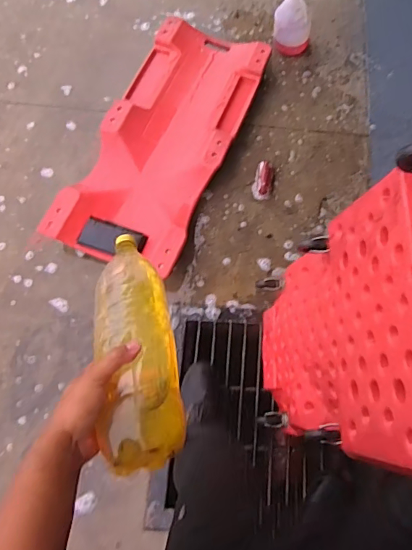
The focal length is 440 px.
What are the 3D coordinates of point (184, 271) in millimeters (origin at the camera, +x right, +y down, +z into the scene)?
(-69, -18, 1555)

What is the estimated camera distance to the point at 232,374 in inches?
57.24

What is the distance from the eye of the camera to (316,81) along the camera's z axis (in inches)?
66.83

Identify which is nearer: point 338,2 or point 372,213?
point 372,213

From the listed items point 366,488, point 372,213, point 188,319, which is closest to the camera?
point 372,213

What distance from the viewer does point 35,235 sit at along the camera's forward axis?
1638 millimetres

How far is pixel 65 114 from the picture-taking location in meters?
1.775

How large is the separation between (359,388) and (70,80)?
165.7 cm

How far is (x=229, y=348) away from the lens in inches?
57.72

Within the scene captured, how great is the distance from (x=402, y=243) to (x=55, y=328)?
4.046 ft

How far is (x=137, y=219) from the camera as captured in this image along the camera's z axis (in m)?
1.537

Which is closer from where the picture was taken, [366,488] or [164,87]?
[366,488]

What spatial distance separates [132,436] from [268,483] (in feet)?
3.248

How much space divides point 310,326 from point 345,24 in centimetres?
153.4

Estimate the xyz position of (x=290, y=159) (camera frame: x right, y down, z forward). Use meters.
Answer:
(0.324, -0.440, 1.608)

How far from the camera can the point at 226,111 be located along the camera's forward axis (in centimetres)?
159.0

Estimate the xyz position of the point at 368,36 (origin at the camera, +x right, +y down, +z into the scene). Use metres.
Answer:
(0.685, -1.010, 1.686)

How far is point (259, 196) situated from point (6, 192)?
3.120 feet

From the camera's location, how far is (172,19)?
1.736m

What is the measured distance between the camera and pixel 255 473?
1.375 metres

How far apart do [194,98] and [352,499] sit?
1.437 m

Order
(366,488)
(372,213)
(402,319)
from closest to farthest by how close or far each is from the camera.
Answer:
(402,319) < (372,213) < (366,488)
